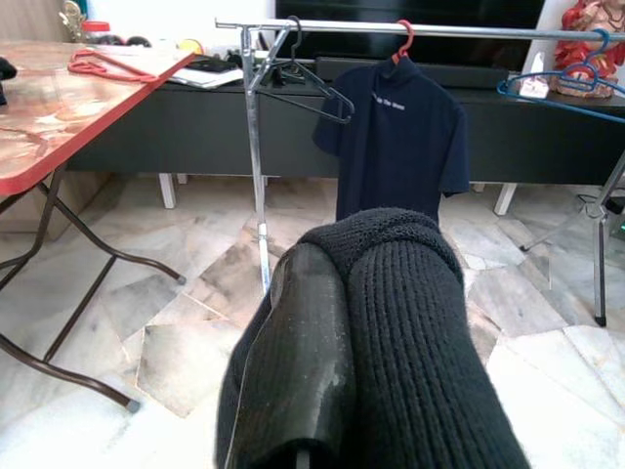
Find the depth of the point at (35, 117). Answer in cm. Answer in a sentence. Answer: Relative to the camera, the point at (35, 117) sits at a depth of 54.9 centimeters.
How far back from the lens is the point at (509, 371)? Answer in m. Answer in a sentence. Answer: From the viewpoint of this photo, the point at (509, 371) is 1.080 meters away.
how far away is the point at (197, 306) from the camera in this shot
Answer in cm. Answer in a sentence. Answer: The distance from the camera to the point at (197, 306) is 124.3 centimeters.
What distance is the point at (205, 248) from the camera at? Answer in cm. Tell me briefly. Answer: The depth of the point at (205, 248) is 149.3 centimeters.
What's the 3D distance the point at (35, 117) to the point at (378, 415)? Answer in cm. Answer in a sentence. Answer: The direct distance between the point at (35, 117) and the point at (378, 415) works out to 66.0 centimeters.
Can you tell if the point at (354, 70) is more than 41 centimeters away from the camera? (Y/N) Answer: Y
